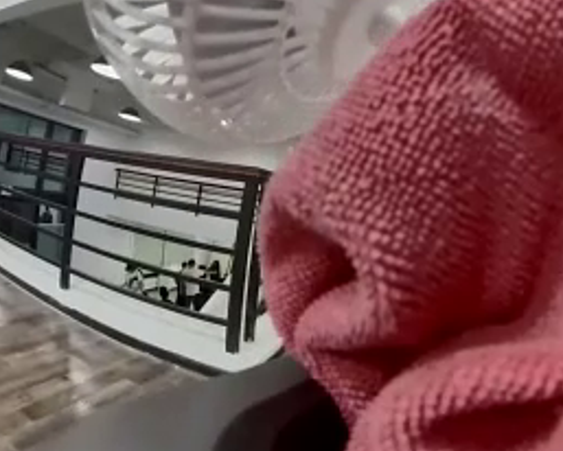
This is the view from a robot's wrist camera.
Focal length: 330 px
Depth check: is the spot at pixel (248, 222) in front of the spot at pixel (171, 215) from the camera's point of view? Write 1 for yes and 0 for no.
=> 1
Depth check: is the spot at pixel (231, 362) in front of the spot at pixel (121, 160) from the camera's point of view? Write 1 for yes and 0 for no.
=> 1
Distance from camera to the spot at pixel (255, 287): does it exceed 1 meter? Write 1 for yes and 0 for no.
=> 1
